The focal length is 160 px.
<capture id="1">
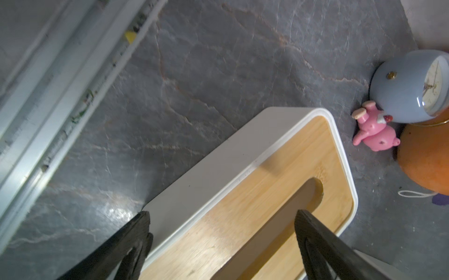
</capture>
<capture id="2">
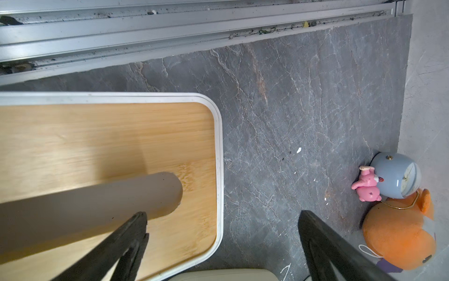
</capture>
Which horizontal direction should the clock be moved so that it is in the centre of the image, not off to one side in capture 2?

left

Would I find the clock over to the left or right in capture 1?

right

